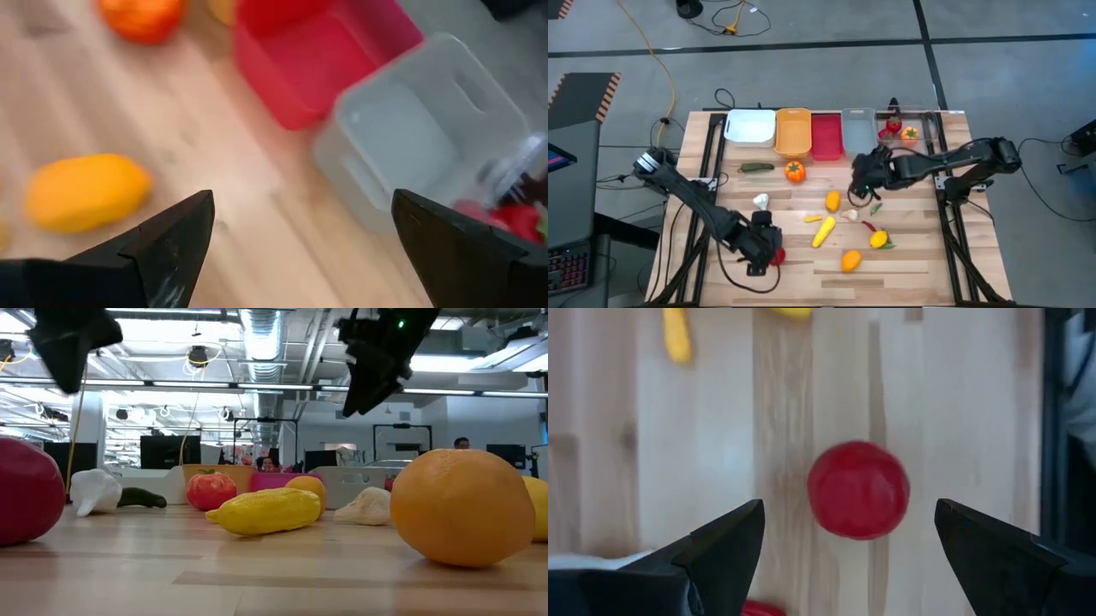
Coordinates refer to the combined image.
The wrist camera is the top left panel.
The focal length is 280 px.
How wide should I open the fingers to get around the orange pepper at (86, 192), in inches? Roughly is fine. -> 2 inches
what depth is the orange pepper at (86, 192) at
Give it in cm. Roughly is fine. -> 18 centimeters
